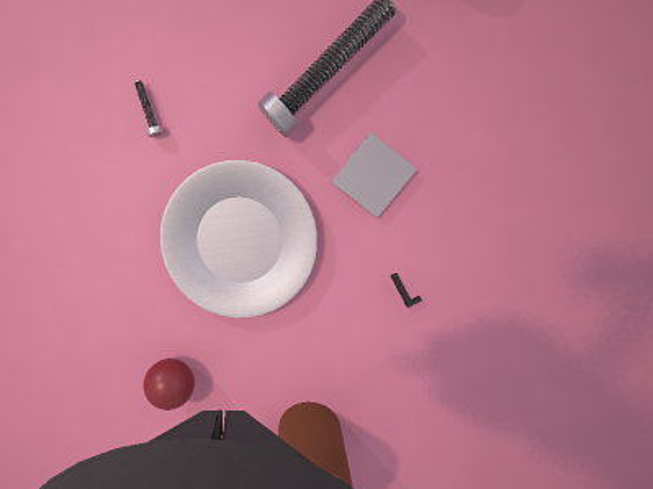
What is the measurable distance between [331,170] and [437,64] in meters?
0.120

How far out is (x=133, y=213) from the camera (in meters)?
0.342

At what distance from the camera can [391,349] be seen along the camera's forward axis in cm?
38.6

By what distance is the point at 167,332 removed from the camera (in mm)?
361

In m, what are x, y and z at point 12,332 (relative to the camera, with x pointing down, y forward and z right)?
(0.095, 0.344, -0.341)

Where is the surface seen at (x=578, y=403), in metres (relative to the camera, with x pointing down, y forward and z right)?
(0.162, 0.412, 0.243)

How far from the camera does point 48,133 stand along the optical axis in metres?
0.324

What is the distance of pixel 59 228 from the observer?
336 millimetres

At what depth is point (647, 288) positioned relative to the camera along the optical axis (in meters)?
0.401

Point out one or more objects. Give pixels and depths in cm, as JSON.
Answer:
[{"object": "plate", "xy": [238, 239], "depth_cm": 35.2}, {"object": "hex key", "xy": [403, 291], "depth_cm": 37.3}, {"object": "ball", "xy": [169, 383], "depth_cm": 32.1}, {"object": "bolt", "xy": [326, 66], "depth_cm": 31.8}, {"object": "tile", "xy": [373, 175], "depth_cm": 35.3}]

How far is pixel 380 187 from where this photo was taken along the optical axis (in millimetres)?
355

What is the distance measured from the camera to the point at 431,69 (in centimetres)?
35.4
